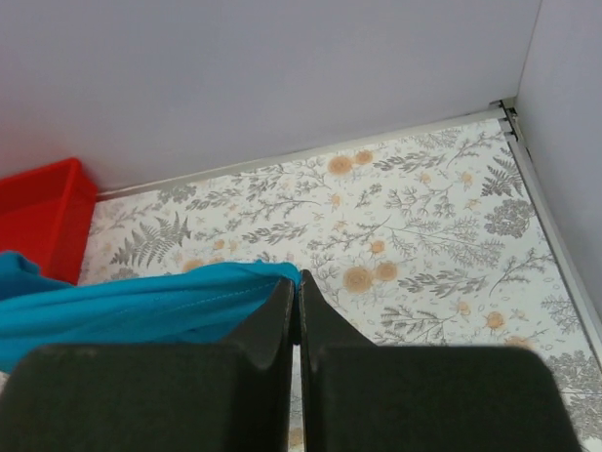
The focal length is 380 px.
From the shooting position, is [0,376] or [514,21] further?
[0,376]

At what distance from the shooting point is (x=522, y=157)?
21.85 inches

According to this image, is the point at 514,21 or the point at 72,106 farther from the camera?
the point at 72,106

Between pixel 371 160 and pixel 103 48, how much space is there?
418 mm

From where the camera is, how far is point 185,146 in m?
0.69

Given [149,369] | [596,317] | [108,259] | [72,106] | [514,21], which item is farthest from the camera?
[108,259]

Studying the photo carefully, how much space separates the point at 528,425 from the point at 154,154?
745 mm

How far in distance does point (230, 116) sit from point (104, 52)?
19.6 centimetres

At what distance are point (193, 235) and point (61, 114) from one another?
28.8cm

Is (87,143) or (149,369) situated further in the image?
(87,143)

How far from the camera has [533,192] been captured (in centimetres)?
52.1

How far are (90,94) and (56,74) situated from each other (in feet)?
0.16

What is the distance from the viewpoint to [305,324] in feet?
0.30

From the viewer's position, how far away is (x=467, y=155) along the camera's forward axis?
572mm

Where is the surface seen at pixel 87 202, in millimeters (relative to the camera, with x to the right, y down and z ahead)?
(-403, -44, 718)

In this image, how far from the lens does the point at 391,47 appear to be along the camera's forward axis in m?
0.53

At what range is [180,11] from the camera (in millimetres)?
480

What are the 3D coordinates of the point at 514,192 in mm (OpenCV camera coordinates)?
(293, -46, 523)

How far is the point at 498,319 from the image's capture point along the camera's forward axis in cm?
45.0

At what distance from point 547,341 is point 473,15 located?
41.0cm

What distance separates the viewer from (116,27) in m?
0.50

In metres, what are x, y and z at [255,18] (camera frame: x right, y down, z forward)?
(-0.059, -0.266, 0.489)

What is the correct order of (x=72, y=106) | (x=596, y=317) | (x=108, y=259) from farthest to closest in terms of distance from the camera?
(x=108, y=259) → (x=72, y=106) → (x=596, y=317)
